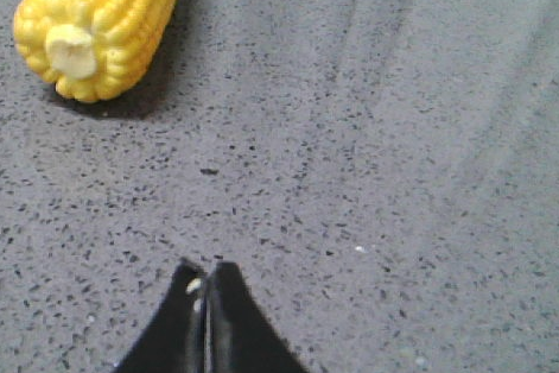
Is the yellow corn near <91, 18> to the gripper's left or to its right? Left.
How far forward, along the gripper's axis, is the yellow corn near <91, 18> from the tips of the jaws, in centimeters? About 10.3 cm.
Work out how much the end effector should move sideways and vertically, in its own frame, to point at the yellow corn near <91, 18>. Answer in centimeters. 3.9 cm left / 4.2 cm up.
